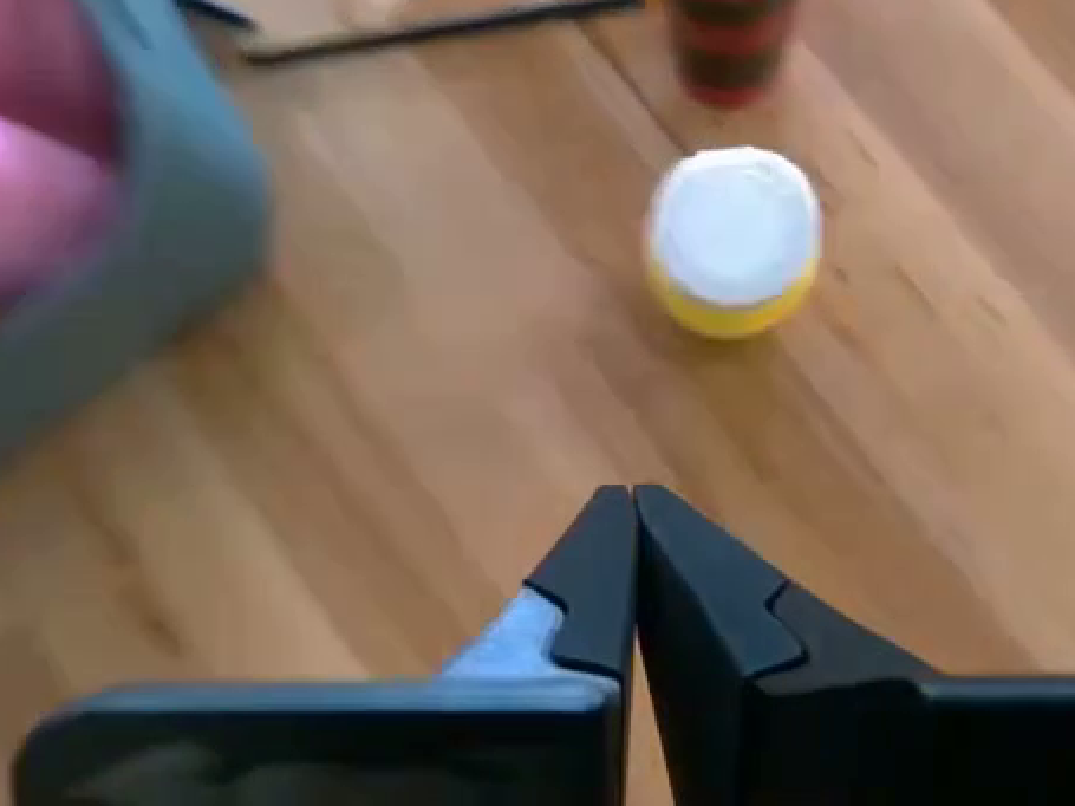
With the gripper opened to 50mm, will the white cap at (735, 213) fit between the fingers? (yes/no)

Yes

what depth is the white cap at (735, 213) at

124mm.

